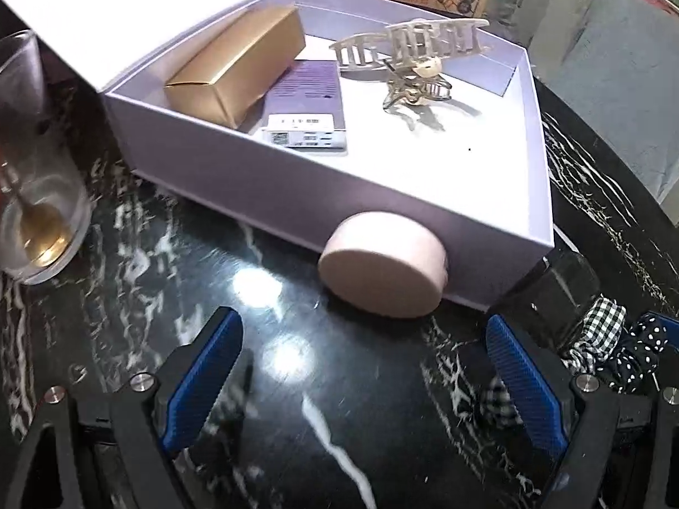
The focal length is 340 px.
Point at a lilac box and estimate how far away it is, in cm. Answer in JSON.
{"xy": [252, 169], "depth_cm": 13.8}
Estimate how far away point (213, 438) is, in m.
0.105
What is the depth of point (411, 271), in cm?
11.5
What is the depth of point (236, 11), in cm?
20.6
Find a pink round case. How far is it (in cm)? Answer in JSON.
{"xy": [383, 264], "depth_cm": 11.7}
